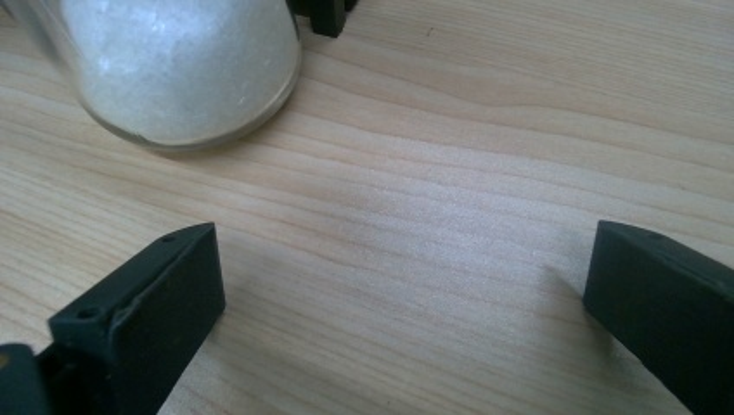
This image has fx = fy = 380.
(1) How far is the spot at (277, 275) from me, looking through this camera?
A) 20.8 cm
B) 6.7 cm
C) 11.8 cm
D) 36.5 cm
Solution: C
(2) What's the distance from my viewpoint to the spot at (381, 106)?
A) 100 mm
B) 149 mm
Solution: B
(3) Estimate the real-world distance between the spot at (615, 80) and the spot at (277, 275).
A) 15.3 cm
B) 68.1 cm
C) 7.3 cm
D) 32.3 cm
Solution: A
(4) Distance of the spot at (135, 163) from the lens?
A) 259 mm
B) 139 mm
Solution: B
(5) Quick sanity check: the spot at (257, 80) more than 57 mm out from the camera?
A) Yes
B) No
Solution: A
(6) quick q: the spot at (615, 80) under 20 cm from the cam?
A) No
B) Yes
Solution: B
